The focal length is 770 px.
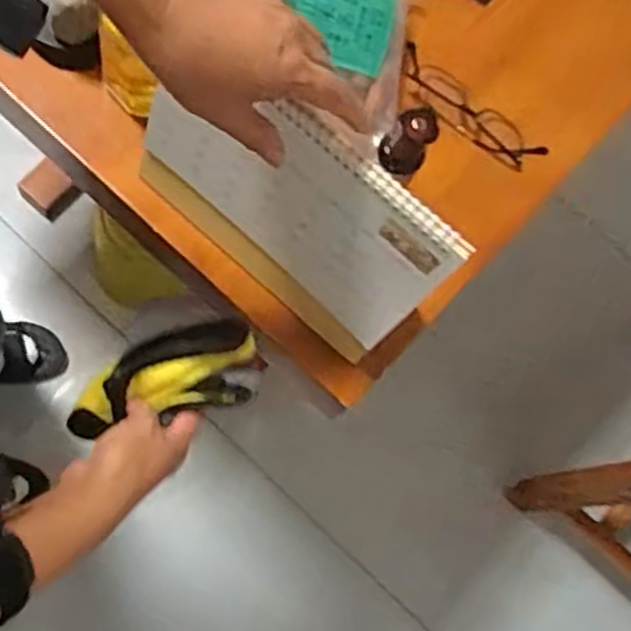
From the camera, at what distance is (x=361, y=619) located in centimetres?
136.8

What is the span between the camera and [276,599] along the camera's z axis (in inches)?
54.72

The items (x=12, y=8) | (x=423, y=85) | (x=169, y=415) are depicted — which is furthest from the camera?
(x=423, y=85)

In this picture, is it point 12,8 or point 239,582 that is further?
point 239,582

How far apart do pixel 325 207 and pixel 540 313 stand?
1.160 metres

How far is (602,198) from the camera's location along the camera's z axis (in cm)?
167.2

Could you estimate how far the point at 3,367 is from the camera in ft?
4.209

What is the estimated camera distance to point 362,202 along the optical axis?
559 millimetres

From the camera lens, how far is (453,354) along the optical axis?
65.33 inches

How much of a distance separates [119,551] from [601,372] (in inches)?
38.29

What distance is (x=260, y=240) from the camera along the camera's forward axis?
66.5 cm

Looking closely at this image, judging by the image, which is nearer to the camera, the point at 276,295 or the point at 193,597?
the point at 276,295

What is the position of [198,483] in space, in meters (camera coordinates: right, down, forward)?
(-0.213, 0.308, 1.383)

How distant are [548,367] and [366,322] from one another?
3.486 ft

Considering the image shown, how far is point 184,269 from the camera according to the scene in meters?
0.704

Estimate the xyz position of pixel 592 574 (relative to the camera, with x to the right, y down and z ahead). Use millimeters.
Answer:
(483, 467, 1465)

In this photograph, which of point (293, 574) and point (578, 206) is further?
point (578, 206)

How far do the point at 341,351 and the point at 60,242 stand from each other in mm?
882

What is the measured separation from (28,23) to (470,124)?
48.0 cm

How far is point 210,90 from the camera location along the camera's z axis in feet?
1.487

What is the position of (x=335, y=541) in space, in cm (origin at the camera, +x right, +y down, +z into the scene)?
(3.4, 40.4, 137.9)

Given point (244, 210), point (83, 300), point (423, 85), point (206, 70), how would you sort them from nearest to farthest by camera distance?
1. point (206, 70)
2. point (244, 210)
3. point (423, 85)
4. point (83, 300)

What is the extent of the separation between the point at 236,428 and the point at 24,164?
0.634m
